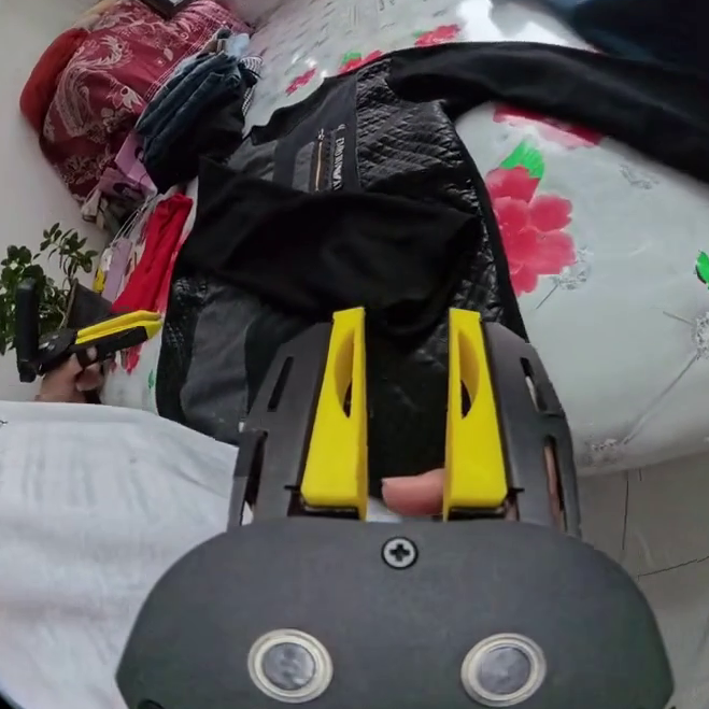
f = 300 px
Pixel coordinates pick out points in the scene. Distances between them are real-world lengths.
| distance the spot at pixel <443, 193> to the spot at pixel <578, 436> | 23.9 centimeters. |
| real distance the spot at pixel <354, 47> to the spot at pixel <428, 289> | 62.4 centimeters. |
| the spot at pixel <224, 156>/the spot at pixel <406, 48> closer to camera | The spot at pixel <406, 48>. |
| the spot at pixel <224, 156> to the spot at pixel <406, 48> straight line | 44.7 centimeters. |
| extra depth of the spot at pixel <431, 316> over the spot at pixel <578, 436> | 6.2 centimeters. |
| the spot at pixel <354, 47> z-depth | 43.3 centimeters. |
| the spot at pixel <428, 289> distance from lens | 24.2 centimeters. |
| depth reading for the spot at pixel <443, 193> | 24.9 centimeters. |
